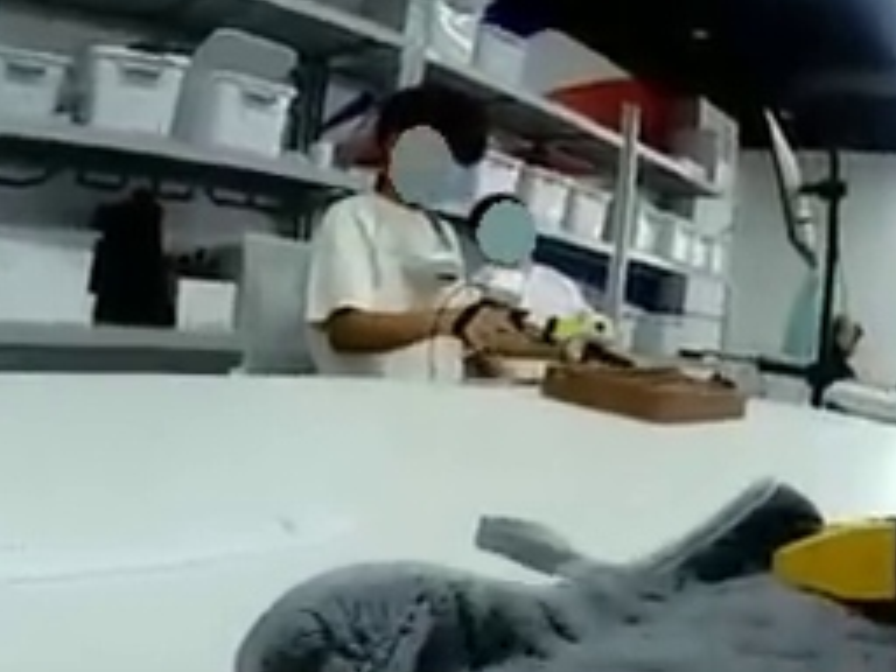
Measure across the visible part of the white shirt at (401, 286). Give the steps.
Real size: about 31.3 cm
Opposite edges: (311, 280), (454, 291)
Size in pixels = sqrt((454 - 311)^2 + (291 - 280)^2) = 143 px
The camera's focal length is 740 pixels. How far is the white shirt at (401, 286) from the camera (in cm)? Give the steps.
Distance = focal length * real size / size in pixels = 740 * 31.3 / 143 = 162.0 cm
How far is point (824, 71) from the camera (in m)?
3.889
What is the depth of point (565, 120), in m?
3.209
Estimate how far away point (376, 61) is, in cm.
271.4
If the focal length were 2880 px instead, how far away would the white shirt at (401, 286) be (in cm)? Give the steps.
Distance = focal length * real size / size in pixels = 2880 * 31.3 / 143 = 630.4 cm
